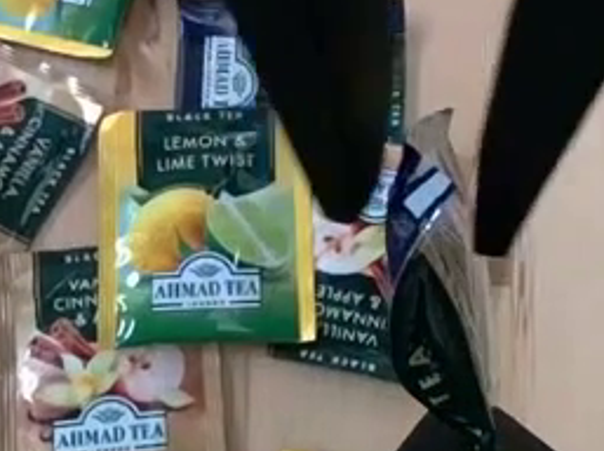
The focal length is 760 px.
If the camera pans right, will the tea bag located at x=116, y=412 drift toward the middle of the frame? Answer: no
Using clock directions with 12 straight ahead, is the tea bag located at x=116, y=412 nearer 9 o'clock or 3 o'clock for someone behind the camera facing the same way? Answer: 9 o'clock
